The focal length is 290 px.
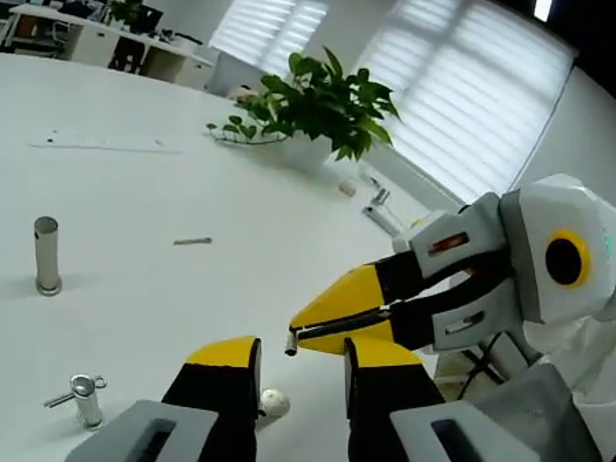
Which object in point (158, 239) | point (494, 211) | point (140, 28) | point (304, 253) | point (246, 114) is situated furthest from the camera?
point (140, 28)

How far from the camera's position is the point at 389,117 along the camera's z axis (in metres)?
2.285

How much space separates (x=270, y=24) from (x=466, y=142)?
104.93 inches

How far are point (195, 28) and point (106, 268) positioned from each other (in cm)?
489.9

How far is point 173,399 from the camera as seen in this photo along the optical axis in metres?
0.063

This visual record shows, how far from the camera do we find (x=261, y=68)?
2.977 metres

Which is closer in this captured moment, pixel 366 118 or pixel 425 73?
pixel 366 118

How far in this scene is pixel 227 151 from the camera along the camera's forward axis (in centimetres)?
64.2

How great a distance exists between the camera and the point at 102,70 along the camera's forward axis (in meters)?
0.648

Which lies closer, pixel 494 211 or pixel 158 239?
pixel 494 211

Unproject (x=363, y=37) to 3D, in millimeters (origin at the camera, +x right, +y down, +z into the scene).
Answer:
(551, -1823, 2294)

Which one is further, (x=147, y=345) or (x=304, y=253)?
(x=304, y=253)

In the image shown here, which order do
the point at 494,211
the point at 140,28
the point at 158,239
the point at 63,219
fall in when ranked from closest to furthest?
the point at 494,211, the point at 63,219, the point at 158,239, the point at 140,28

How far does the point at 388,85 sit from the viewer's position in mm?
2255

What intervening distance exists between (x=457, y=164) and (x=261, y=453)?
2364mm

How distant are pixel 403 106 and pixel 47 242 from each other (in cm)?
253.5

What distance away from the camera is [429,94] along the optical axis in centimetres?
209.6

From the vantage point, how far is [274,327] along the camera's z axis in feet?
0.962

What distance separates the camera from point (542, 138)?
166.5 centimetres

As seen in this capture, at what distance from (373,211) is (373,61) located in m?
2.074

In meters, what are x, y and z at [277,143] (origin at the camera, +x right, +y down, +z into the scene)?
(-0.102, -0.289, 0.931)

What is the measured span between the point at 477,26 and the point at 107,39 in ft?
10.841

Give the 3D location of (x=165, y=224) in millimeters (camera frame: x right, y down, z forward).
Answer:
(-172, -6, 323)
